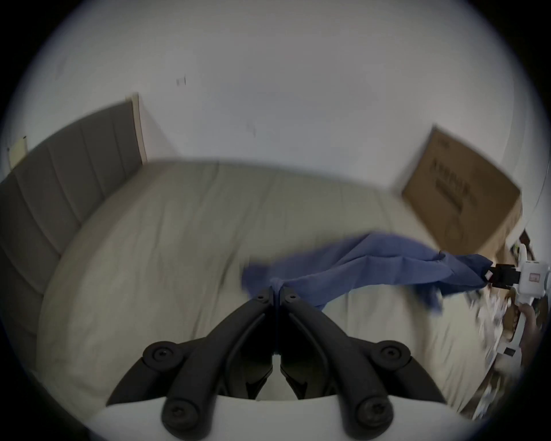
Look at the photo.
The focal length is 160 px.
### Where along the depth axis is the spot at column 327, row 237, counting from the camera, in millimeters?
Around 423 mm.

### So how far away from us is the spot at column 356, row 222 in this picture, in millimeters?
Estimated at 491 mm.

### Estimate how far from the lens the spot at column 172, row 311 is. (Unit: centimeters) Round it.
Estimated at 23 cm.

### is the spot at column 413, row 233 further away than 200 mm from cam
Yes

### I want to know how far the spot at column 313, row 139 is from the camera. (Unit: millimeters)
About 660 mm.

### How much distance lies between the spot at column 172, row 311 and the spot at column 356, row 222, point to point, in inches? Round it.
Around 21 in, point to point.

